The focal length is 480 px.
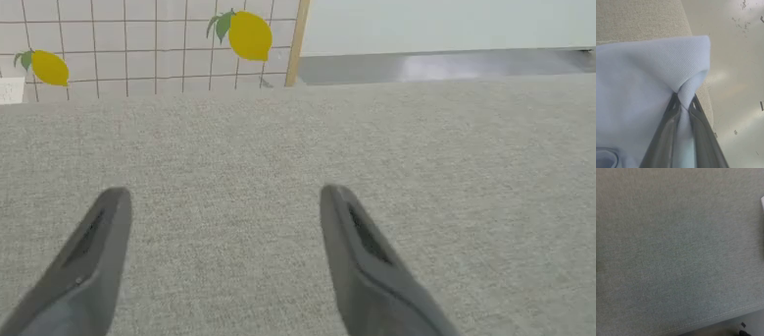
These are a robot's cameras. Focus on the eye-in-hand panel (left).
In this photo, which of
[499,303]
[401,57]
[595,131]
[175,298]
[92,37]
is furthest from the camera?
[401,57]

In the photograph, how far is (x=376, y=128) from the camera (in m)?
0.299

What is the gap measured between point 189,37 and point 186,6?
0.052 metres

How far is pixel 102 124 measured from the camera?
0.830 feet

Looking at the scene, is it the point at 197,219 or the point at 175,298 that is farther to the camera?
the point at 197,219

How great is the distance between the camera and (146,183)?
8.42 inches

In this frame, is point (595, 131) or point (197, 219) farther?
point (595, 131)

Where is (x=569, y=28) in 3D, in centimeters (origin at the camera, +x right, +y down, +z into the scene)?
(73.5, -38.2, 144.8)

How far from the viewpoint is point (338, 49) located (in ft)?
3.816

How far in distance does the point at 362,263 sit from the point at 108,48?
2.470 feet

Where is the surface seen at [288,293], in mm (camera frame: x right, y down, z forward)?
(-4, 46, 177)

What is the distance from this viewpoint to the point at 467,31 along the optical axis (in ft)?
4.255

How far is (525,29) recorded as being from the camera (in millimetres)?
1380

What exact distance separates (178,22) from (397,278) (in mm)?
753

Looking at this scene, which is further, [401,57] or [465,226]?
[401,57]

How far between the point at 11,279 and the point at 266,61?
75.8cm

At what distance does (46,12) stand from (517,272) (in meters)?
0.704

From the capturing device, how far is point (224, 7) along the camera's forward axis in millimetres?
780

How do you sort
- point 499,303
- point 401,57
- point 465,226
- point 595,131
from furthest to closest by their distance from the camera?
point 401,57
point 595,131
point 465,226
point 499,303

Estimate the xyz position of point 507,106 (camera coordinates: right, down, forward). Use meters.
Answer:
(0.142, -0.043, 0.361)

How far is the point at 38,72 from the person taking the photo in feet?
2.322

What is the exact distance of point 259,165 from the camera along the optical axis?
0.797 ft

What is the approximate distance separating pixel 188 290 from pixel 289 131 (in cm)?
13.3
